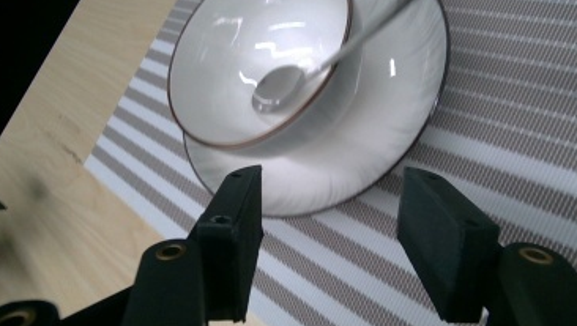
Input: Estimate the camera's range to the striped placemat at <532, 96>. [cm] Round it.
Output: 17 centimetres
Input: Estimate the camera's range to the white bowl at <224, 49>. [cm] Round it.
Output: 22 centimetres
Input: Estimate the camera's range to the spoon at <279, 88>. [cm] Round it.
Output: 22 centimetres
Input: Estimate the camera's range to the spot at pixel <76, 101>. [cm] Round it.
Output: 40 centimetres
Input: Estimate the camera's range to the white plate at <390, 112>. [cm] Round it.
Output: 20 centimetres
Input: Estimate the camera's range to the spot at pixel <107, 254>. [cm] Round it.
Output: 30 centimetres
